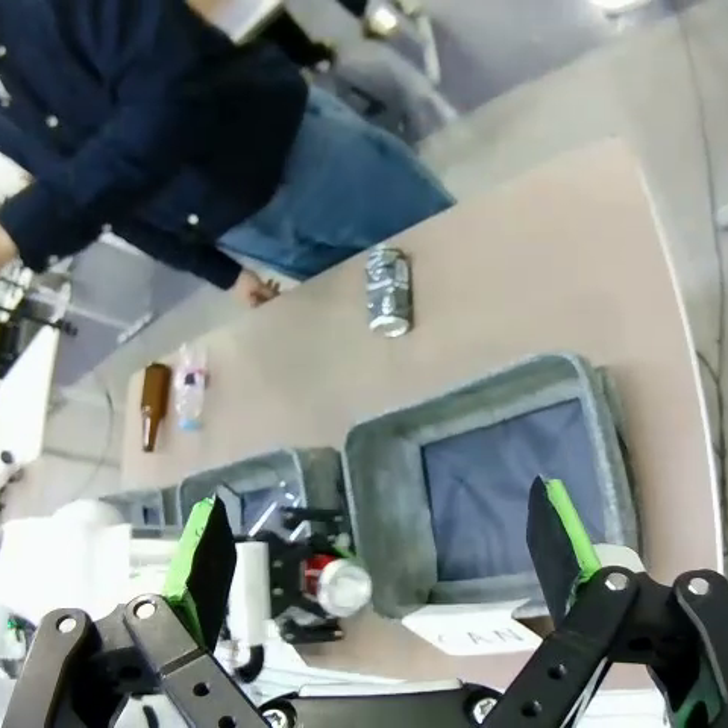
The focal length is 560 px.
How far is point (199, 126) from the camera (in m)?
0.628
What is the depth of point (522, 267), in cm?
62.8
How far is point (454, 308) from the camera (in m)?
0.684
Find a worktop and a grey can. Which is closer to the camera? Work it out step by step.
Worktop: pixel (557, 258), depth ≈ 59.7 cm
Grey can: pixel (392, 290), depth ≈ 71.3 cm
Compare the depths: 59.7 < 71.3
Answer: worktop
